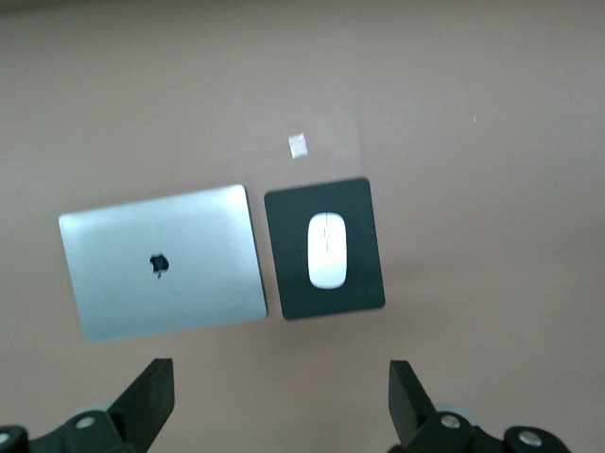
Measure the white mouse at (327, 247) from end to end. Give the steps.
Actual size ≈ 11.6 cm
Edges: (327, 212), (327, 288)
Apparent size = 288 - 212 = 76 px
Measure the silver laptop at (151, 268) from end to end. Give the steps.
Actual size ≈ 30.6 cm
Edges: (72, 282), (255, 250)
Apparent size = √((255 - 72)² + (282 - 250)²) = 186 px
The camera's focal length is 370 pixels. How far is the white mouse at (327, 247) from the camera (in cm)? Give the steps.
Depth = focal length × actual size / apparent size = 370 × 11.6 / 76 = 56.5 cm
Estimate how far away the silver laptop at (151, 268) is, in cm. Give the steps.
Depth = focal length × actual size / apparent size = 370 × 30.6 / 186 = 60.9 cm
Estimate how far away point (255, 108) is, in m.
0.556
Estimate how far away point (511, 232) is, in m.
0.555
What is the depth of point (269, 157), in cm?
56.2
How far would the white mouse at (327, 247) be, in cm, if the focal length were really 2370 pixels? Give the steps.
Depth = focal length × actual size / apparent size = 2370 × 11.6 / 76 = 361.7 cm
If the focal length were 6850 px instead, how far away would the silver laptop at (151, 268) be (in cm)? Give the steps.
Depth = focal length × actual size / apparent size = 6850 × 30.6 / 186 = 1126.9 cm
